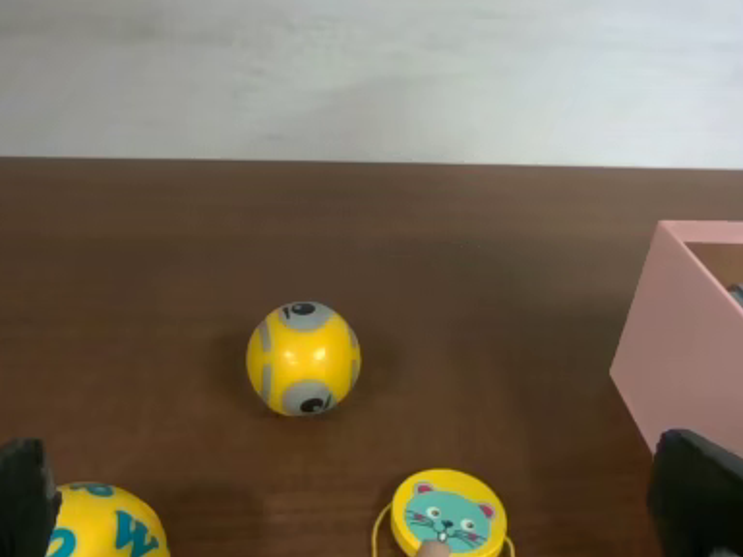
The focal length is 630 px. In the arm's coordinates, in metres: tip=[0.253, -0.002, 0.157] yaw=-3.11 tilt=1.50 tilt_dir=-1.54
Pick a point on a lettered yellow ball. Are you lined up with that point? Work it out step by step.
Lettered yellow ball: at (109, 556)
Where the gripper would land, going straight down: below the image
Error right in the image ≈ -0.073 m
Error up in the image ≈ 0.055 m
Image right, in the arm's axes = (cos(yaw), sin(yaw)) = (cos(-3.11), sin(-3.11)) = (-1.000, -0.032)
Image up, in the arm's axes = (-sin(yaw), cos(yaw)) = (0.032, -1.000)
Move = error right × image right + error up × image up = -0.073 × (-1.000, -0.032) + 0.055 × (0.032, -1.000) = (0.075, -0.053) m
Target = tip + move = (0.253, -0.002) + (0.075, -0.053) = (0.328, -0.055) m
Length of the move = √(0.075² + (-0.053)²) = 0.092 m
Lined up (within 0.02 m)? 0.092 ≥ 0.02, so no
